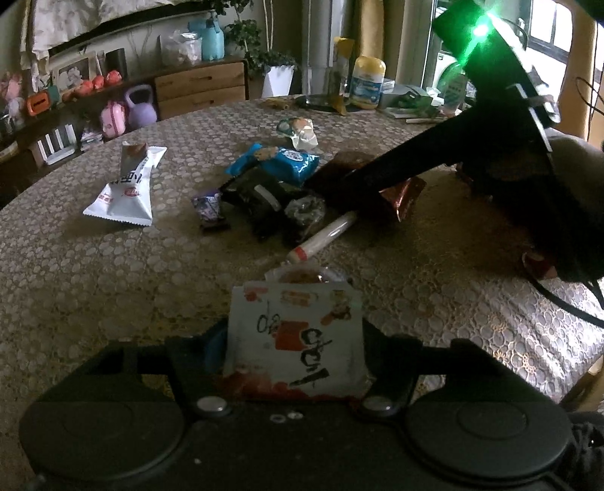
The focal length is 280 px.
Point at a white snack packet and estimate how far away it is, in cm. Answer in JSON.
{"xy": [124, 200], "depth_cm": 23.6}
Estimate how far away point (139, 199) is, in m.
0.240
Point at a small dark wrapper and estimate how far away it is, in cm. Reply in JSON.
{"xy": [206, 203], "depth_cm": 23.8}
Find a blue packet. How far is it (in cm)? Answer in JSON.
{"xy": [292, 167], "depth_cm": 26.2}
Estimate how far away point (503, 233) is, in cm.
24.6
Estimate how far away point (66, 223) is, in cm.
24.9
